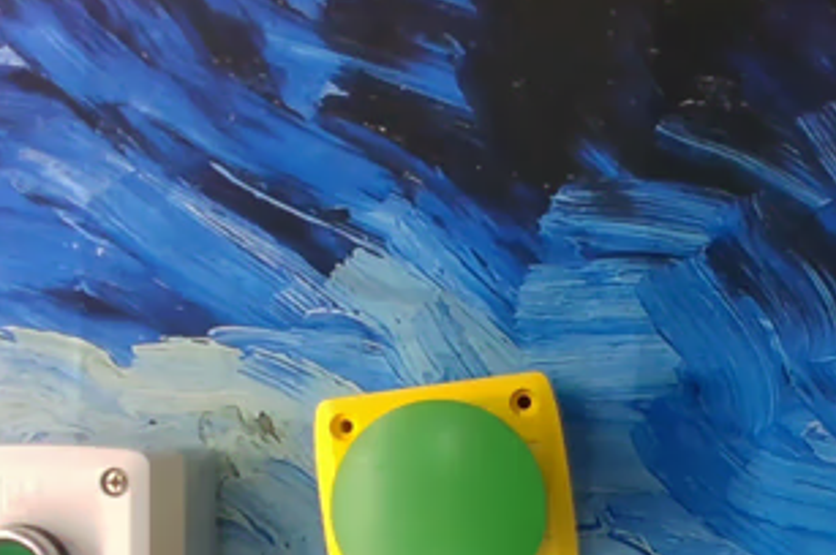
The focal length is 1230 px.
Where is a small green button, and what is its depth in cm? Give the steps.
Position in the image: (439, 485)
Edges: (333, 507), (545, 507)
Size in pixels = 545 - 333 = 212 px
Actual size: about 5.9 cm
Depth = focal length * actual size / size in pixels = 1230 * 5.9 / 212 = 34.2 cm
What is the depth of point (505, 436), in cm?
34.0
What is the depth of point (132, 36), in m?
0.422
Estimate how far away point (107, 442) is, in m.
0.422
